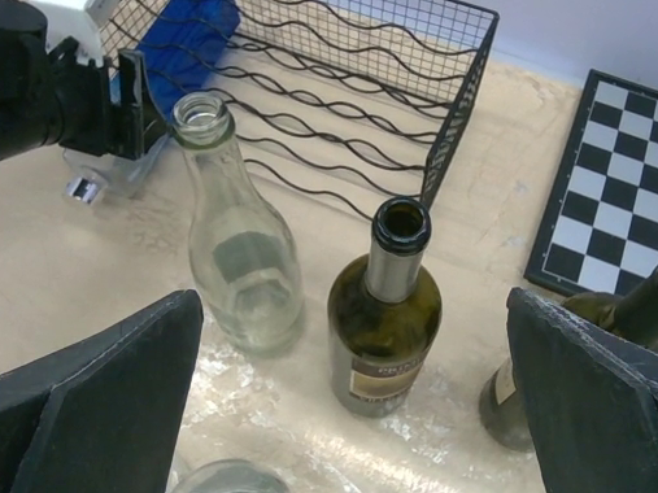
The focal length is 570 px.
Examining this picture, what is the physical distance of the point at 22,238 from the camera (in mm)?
597

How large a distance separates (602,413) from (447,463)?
1.425 ft

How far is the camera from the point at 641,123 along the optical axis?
63.9 cm

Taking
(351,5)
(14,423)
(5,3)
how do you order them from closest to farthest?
(14,423), (5,3), (351,5)

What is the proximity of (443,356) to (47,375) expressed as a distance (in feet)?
1.556

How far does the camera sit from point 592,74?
0.676 metres

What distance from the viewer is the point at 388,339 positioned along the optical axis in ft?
1.122

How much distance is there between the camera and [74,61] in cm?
48.3

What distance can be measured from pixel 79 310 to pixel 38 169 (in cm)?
18.6

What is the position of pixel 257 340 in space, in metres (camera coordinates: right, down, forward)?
(-0.060, 0.080, 0.487)

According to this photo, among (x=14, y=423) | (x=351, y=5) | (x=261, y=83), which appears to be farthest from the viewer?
(x=351, y=5)

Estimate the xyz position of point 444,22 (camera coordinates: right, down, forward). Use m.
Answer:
(0.153, -0.294, 0.726)

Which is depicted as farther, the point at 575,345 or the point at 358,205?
the point at 358,205

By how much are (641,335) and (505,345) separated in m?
0.255

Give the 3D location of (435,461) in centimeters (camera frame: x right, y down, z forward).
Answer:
(9.3, 18.7, 49.1)

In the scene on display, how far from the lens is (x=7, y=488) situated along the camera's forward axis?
0.233 feet

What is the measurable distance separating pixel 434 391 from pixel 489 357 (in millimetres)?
64

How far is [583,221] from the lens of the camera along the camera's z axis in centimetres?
57.7

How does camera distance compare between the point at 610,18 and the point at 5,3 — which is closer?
the point at 5,3

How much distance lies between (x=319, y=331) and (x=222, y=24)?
38.3cm

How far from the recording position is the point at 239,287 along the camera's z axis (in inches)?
16.03

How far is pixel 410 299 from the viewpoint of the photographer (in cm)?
33.0

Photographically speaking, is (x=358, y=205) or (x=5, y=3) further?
(x=358, y=205)
